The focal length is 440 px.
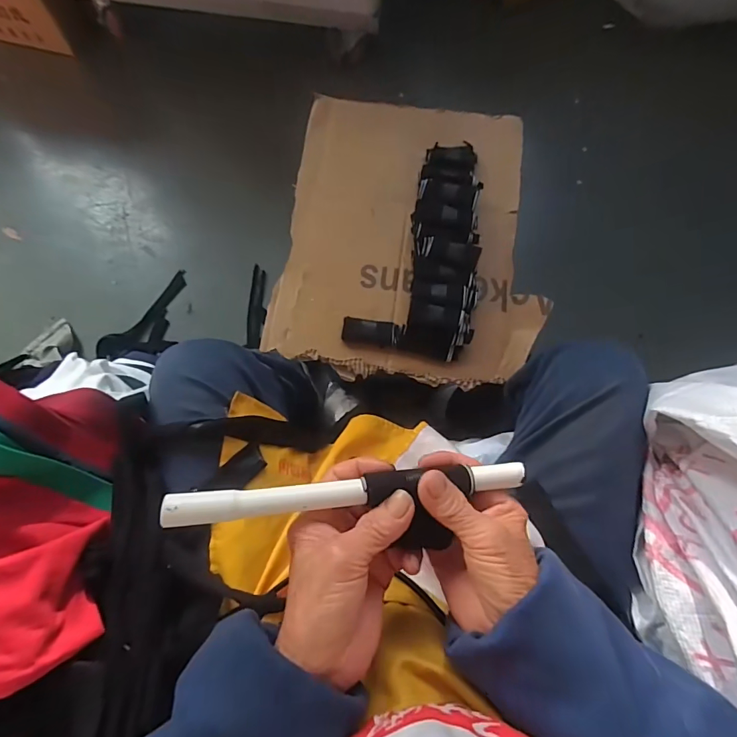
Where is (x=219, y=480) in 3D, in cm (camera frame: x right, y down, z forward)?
(-14.1, 10.6, 41.3)

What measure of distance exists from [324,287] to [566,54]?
1.290 m

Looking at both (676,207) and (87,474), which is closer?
(87,474)

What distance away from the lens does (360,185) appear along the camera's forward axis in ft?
2.168

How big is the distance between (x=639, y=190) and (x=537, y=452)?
151.9 cm

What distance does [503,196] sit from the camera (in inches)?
25.83

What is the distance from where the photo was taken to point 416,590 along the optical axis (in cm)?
34.3

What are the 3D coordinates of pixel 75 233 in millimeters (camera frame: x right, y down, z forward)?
(-695, -322, 1045)

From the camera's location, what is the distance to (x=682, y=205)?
151.7 cm

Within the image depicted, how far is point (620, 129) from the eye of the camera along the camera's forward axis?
1.434 metres

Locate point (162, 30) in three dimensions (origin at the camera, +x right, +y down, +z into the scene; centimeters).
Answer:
(-55.6, -91.6, 119.3)

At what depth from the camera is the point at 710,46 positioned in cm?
132.6

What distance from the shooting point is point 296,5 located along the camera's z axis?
1.064 metres

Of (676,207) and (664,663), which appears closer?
(664,663)

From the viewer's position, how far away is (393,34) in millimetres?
1316

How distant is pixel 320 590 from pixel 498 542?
0.106m

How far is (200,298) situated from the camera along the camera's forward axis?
98.9 cm

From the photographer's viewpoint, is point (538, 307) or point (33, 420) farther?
point (538, 307)

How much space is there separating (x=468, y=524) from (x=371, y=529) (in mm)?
59

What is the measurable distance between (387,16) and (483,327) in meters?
1.197

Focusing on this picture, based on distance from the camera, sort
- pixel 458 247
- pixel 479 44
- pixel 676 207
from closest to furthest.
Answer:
pixel 458 247 < pixel 479 44 < pixel 676 207

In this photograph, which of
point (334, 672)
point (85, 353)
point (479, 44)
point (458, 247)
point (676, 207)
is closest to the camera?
point (334, 672)

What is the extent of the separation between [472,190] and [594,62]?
1.126 m
